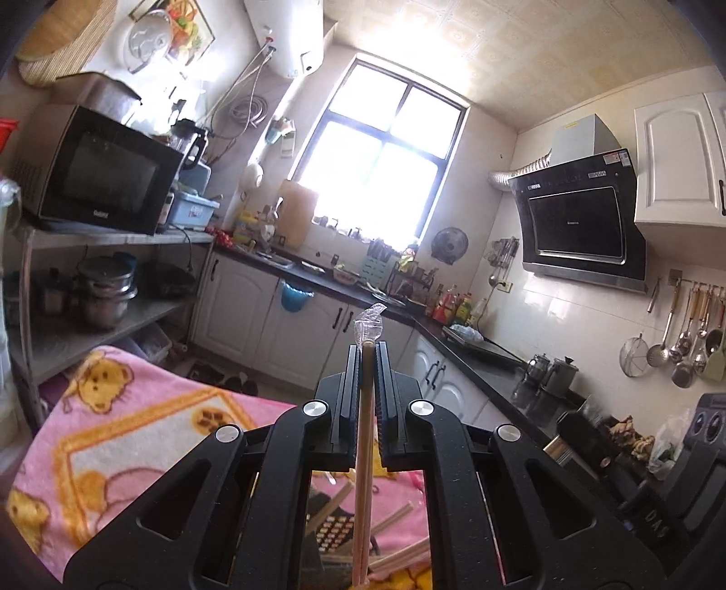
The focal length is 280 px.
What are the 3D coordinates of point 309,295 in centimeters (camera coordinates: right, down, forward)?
(-26.8, 2.8, 140.7)

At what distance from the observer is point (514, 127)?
205.0cm

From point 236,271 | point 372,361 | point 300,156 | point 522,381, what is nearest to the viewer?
point 372,361

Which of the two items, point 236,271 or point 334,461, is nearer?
point 334,461

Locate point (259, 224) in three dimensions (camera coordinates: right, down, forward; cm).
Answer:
(-69.0, -43.5, 176.1)

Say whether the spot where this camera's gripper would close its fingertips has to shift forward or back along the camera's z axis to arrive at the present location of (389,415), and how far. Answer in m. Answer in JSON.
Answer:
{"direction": "back", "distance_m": 0.054}

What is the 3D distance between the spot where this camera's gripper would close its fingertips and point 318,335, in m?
1.45

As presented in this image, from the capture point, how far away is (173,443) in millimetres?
335

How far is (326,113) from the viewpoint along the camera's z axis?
1.98 meters

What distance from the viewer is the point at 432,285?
81.70 inches

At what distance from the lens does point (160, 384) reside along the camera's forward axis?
0.45 meters

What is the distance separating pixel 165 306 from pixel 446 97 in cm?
271.4

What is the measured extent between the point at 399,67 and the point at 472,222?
155.4 cm

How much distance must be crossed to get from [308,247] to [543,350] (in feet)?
5.57

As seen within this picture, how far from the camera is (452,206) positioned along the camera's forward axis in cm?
210.8

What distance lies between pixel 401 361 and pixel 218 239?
125.5 cm

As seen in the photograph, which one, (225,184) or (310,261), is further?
(310,261)

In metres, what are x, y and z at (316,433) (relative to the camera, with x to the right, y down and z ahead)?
(-0.013, 0.042, 0.073)

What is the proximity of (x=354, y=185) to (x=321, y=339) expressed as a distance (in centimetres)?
123.8

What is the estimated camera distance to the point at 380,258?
208.2cm

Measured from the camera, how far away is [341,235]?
2.06 meters

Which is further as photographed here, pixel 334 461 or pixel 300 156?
pixel 300 156

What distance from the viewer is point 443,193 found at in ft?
6.87

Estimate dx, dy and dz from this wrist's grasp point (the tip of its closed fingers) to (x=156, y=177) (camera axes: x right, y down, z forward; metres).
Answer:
(-0.557, -0.339, 0.431)

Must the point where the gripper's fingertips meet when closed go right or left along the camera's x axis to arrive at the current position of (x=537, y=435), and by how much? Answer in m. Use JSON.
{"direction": "right", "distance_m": 0.450}

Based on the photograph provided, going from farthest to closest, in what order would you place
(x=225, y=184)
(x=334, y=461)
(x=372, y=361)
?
1. (x=225, y=184)
2. (x=372, y=361)
3. (x=334, y=461)

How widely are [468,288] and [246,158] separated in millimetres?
1922
